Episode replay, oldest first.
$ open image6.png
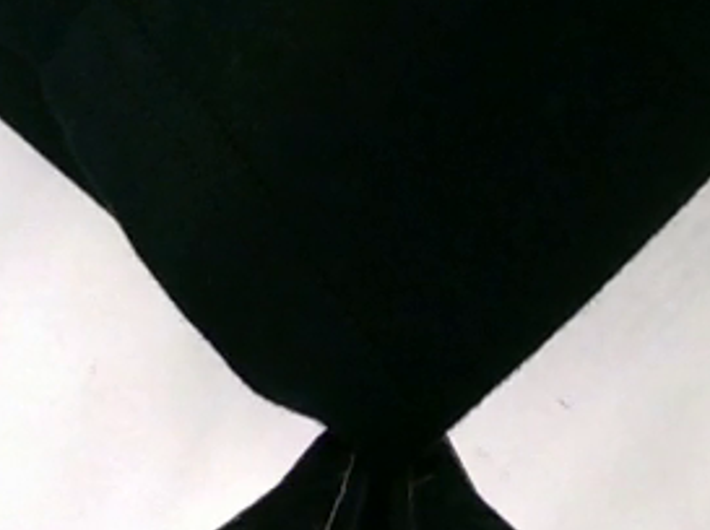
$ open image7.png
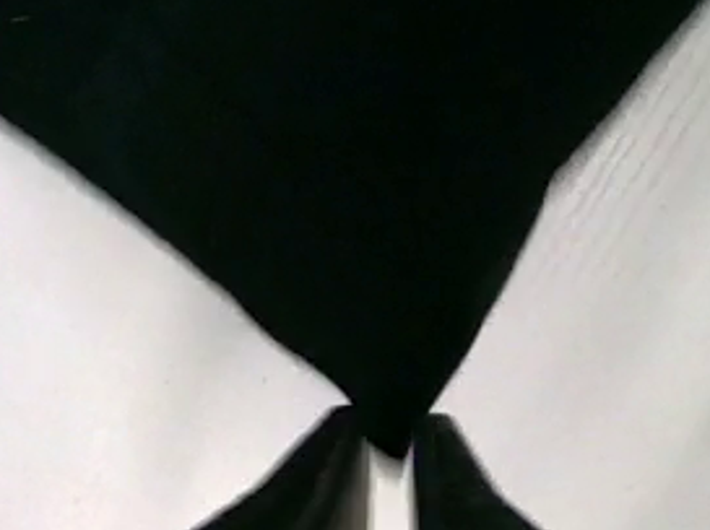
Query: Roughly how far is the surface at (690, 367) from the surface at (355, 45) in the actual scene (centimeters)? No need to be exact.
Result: 12 centimetres.
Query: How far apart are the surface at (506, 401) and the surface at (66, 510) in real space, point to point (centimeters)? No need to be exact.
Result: 13 centimetres.
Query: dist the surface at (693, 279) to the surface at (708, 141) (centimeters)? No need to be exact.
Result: 4 centimetres.
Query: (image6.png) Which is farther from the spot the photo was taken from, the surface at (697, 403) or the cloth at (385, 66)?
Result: The surface at (697, 403).
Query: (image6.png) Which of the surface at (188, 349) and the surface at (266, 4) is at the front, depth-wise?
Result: The surface at (266, 4).
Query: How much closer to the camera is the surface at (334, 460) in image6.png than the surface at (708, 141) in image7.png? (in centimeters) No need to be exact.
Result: 10 centimetres.
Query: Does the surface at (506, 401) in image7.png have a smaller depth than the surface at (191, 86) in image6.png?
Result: No.
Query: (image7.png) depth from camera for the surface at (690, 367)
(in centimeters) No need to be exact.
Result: 25 centimetres.
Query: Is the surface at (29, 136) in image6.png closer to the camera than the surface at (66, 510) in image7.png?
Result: Yes.
